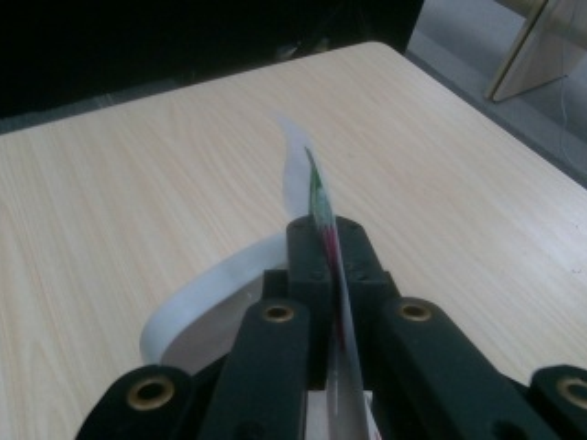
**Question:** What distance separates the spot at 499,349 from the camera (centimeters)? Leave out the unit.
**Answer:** 31.0

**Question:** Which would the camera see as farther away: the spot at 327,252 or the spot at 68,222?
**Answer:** spot at 68,222

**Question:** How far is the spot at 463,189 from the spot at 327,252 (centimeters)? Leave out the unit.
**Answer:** 36.7

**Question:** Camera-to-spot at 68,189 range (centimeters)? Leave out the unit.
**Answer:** 35.7

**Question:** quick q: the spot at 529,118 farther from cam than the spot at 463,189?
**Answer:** Yes.

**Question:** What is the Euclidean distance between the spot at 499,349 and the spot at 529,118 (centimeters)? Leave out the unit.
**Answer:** 161.8

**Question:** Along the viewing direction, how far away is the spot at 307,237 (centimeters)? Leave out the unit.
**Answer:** 9.9

